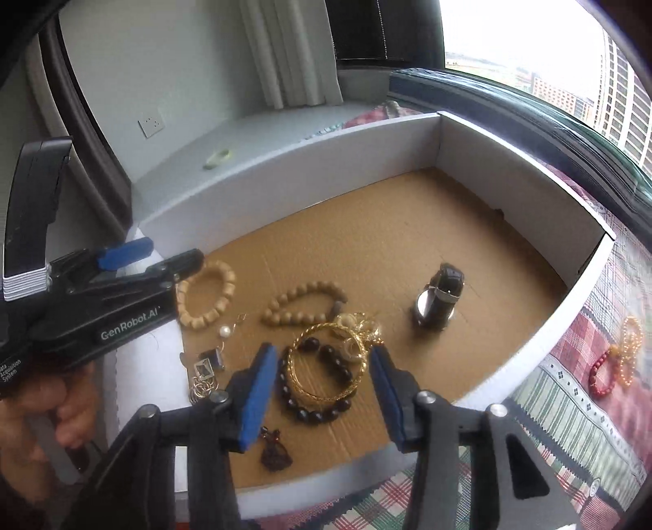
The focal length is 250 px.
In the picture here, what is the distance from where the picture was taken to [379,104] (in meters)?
0.60

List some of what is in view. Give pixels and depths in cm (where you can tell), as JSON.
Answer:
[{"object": "black wristwatch", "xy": [438, 300], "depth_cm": 16.6}, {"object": "brown bead bracelet", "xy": [304, 304]}, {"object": "gold strand", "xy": [630, 347]}, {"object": "small dark red pendant", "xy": [275, 451], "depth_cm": 16.6}, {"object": "gold bangle", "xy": [326, 367]}, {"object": "patchwork cloth", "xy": [571, 408]}]

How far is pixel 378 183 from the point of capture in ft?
1.13

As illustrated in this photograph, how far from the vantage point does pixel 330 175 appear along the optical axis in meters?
0.31

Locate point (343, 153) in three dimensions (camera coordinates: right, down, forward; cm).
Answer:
(2.8, -16.3, 28.8)

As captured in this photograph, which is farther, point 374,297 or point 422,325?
point 374,297

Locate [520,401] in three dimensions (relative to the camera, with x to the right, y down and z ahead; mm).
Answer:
(177, 106, 151)

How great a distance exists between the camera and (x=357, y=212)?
12.37 inches

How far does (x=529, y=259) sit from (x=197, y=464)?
0.35 metres

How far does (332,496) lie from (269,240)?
0.28 meters

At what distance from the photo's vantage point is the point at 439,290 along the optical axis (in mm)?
162

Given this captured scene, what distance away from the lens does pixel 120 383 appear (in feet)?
0.41

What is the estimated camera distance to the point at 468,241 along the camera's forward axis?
259mm

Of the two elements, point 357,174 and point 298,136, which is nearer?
point 357,174

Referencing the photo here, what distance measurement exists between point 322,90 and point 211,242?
66.7 centimetres

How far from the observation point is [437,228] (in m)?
0.28

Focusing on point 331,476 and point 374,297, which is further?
point 374,297

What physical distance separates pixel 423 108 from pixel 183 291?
66.7cm
